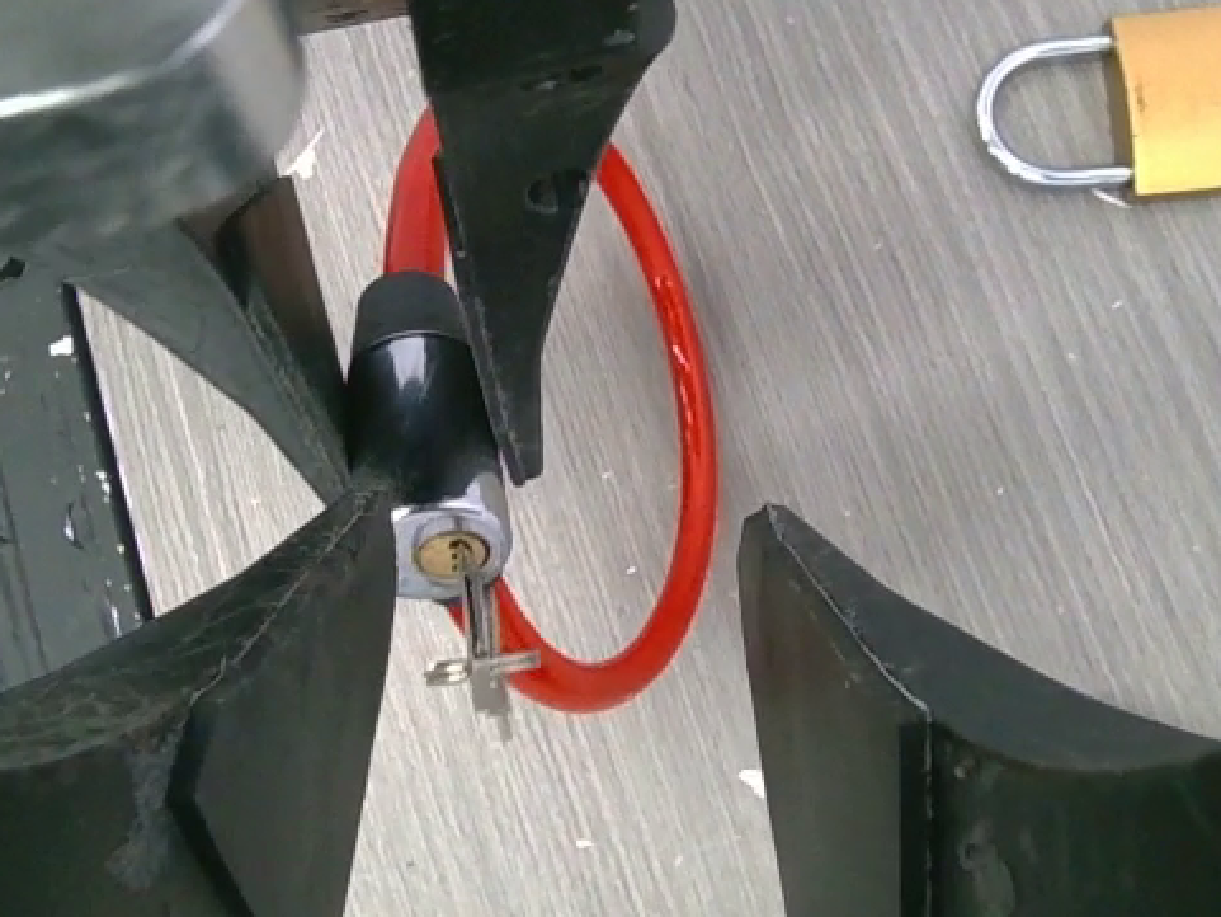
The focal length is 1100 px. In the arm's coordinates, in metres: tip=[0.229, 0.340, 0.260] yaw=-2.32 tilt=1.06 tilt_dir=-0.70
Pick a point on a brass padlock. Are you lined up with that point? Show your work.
Brass padlock: pixel (1196, 115)
Spot straight below the gripper: (631, 569)
Gap right in the picture ≈ 0.196 m
Gap up in the picture ≈ 0.156 m
Picture right, in the arm's axes = (cos(yaw), sin(yaw)) = (cos(-2.32), sin(-2.32)) = (-0.681, -0.732)
Picture up, in the arm's axes = (-sin(yaw), cos(yaw)) = (0.732, -0.681)
Move = gap right * picture right + gap up * picture up = 0.196 * (-0.681, -0.732) + 0.156 * (0.732, -0.681) = (-0.019, -0.250) m
New position = tip + move = (0.229, 0.340) + (-0.019, -0.250) = (0.210, 0.090) m
Distance to move = sqrt((-0.019)^2 + (-0.250)^2) = 0.251 m
Lined up (within 0.02 m)? 0.251 >= 0.02, so no
